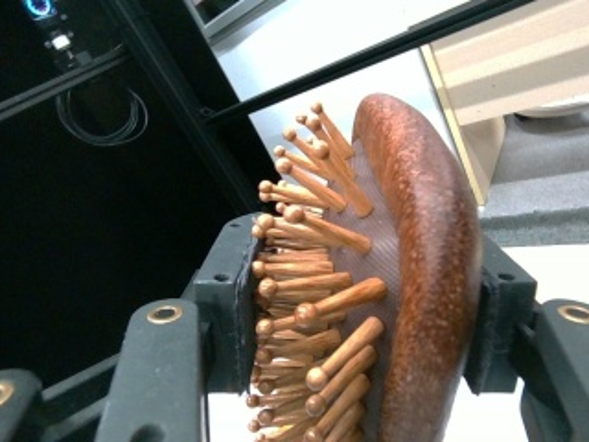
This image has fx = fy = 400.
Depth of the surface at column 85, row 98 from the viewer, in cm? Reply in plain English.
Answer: The surface at column 85, row 98 has a depth from the camera of 128.8 centimetres.
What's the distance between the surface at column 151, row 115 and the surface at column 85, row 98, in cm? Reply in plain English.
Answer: distance from the surface at column 151, row 115 to the surface at column 85, row 98 is roughly 20.7 centimetres
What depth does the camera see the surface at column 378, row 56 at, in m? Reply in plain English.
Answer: Measured from the camera, the surface at column 378, row 56 is 0.934 metres away.
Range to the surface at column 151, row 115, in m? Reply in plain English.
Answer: The surface at column 151, row 115 has a depth from the camera of 1.410 metres.
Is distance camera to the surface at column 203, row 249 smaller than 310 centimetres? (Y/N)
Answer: Y
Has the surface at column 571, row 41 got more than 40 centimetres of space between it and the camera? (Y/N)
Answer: Y
